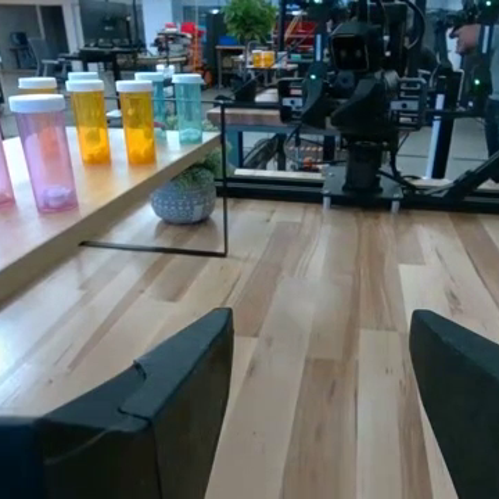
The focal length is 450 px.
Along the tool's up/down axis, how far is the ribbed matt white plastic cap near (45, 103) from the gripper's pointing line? 0.050 m up
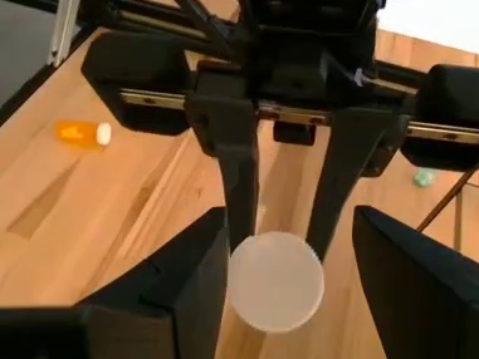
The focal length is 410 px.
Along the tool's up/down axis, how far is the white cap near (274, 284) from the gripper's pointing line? 0.018 m down
